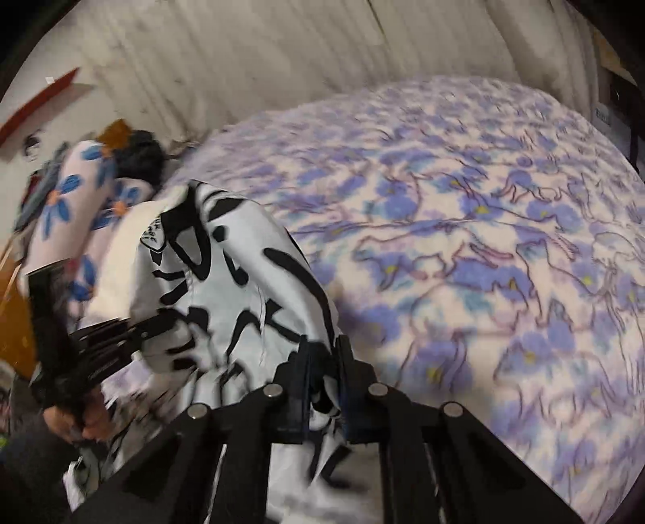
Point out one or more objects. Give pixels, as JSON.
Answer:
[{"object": "blue-flowered pillow", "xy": [73, 202]}]

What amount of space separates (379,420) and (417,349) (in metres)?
0.142

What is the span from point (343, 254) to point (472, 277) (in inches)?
5.56

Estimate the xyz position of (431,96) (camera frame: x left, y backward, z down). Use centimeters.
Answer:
(-27.7, -46.0, -45.7)

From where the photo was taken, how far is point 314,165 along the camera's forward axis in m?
0.413

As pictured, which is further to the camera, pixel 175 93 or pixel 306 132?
pixel 175 93

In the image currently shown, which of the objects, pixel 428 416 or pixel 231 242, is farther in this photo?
pixel 231 242

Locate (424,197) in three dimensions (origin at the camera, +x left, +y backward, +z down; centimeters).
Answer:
(-12.7, -28.0, -9.8)

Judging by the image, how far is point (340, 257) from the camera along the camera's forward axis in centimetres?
27.6

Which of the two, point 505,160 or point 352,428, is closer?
point 352,428

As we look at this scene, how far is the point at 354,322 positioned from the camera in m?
0.226

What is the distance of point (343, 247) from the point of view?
0.283 metres

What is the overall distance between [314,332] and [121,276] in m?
0.411

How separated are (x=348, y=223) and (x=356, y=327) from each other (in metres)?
0.138

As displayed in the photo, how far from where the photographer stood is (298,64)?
71.6cm

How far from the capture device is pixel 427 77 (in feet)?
1.860

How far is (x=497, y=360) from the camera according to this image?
0.157 metres

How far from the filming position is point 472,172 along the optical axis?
0.272 metres
